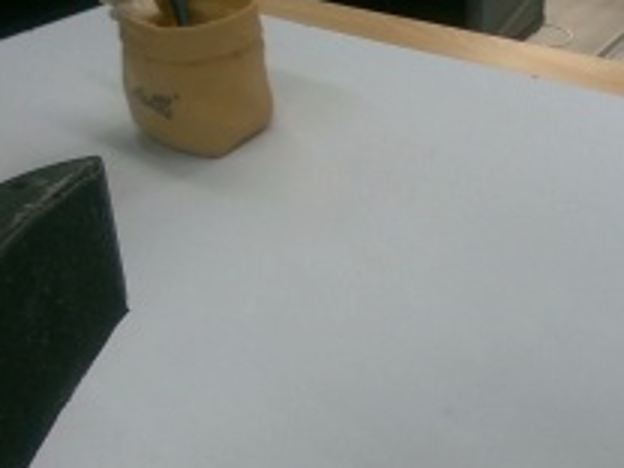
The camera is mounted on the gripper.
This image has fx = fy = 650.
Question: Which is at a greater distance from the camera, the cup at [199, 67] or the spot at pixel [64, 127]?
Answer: The spot at pixel [64, 127]

